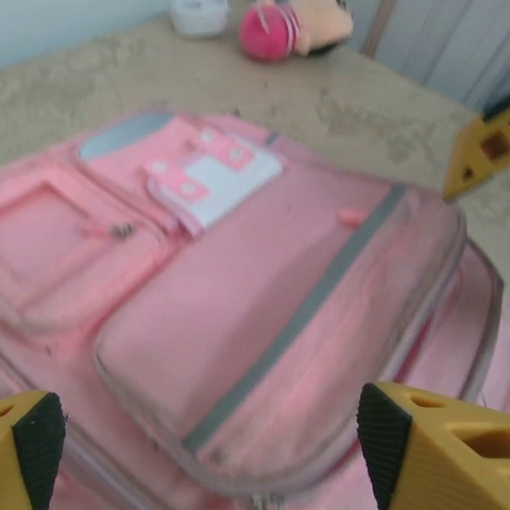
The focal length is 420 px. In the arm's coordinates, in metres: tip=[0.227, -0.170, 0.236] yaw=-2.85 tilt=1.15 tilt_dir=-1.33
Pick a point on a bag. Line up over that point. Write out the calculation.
Bag: pixel (239, 319)
Spot straight below the gripper: (175, 501)
Error right in the picture ≈ 0.029 m
Error up in the picture ≈ 0.084 m
Picture right, in the arm's axes = (cos(yaw), sin(yaw)) = (cos(-2.85), sin(-2.85)) = (-0.958, -0.287)
Picture up, in the arm's axes = (-sin(yaw), cos(yaw)) = (0.287, -0.958)
Move = error right × picture right + error up × picture up = 0.029 × (-0.958, -0.287) + 0.084 × (0.287, -0.958) = (-0.004, -0.089) m
Goal = tip + move = (0.227, -0.170) + (-0.004, -0.089) = (0.223, -0.259) m
Distance to move = √((-0.004)² + (-0.089)²) = 0.089 m
Lined up before moving (within 0.02 m)? 0.089 ≥ 0.02, so no
